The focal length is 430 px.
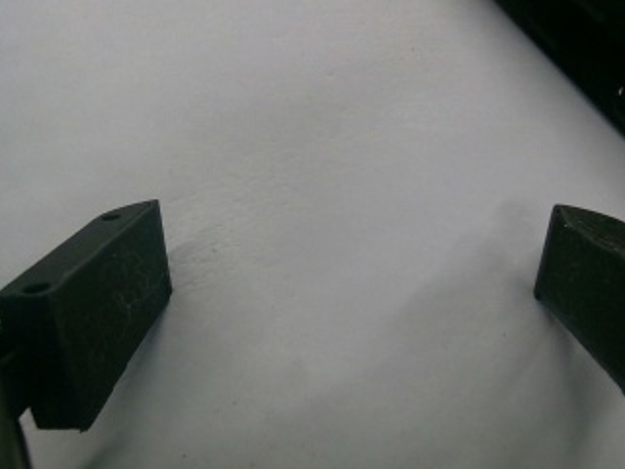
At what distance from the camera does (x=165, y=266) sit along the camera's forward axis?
0.092 metres

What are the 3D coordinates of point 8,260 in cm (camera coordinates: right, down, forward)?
(-7.2, 0.6, 10.3)

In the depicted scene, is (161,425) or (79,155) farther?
(79,155)

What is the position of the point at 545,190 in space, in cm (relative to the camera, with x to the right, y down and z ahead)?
(6.3, -1.2, 11.1)

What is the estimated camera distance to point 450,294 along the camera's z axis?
9.9 centimetres

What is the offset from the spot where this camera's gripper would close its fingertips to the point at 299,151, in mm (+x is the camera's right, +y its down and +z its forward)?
(-12, -18, 9)

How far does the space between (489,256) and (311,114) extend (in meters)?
0.062

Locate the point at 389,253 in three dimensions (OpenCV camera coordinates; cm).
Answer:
(1.9, 0.5, 10.3)

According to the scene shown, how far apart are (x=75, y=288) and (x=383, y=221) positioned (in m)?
0.070

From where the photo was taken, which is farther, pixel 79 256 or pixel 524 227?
pixel 524 227

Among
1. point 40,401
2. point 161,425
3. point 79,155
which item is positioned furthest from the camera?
point 79,155

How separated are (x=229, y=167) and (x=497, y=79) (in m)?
0.086

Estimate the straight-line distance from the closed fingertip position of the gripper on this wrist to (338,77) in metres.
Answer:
0.047

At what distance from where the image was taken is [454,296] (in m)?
0.099

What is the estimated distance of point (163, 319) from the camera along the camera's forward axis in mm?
96

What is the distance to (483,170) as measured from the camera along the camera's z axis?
4.48 inches

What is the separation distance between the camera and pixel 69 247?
2.77 inches

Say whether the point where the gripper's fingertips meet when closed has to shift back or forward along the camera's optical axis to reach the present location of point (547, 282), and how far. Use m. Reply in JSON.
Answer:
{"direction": "back", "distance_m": 0.019}

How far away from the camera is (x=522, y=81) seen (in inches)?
5.04

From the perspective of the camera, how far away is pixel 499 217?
10.8 centimetres

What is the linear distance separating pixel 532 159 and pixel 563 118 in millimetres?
20

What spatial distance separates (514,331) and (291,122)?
0.079 metres

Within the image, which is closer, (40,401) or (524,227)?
(40,401)

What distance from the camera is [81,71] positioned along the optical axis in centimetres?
12.8

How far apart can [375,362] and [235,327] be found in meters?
0.032

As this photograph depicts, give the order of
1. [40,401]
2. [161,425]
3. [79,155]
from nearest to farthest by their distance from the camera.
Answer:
[40,401]
[161,425]
[79,155]

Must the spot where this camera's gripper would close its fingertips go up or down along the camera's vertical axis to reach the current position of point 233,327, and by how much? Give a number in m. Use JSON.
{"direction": "down", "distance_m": 0.025}
